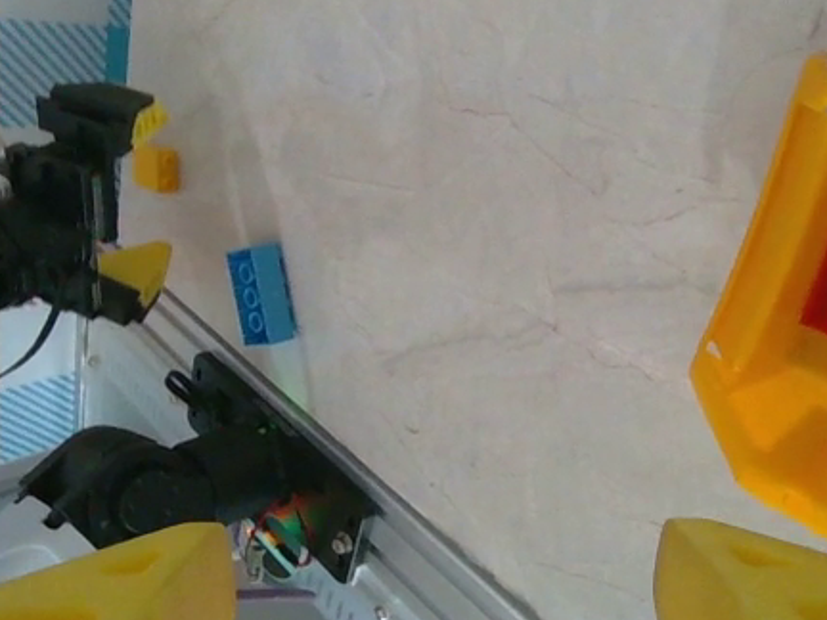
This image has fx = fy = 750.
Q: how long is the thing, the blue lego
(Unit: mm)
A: 62 millimeters
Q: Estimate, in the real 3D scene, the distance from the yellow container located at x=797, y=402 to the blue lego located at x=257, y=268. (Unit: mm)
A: 324 millimeters
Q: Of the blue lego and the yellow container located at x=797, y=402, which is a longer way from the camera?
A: The blue lego
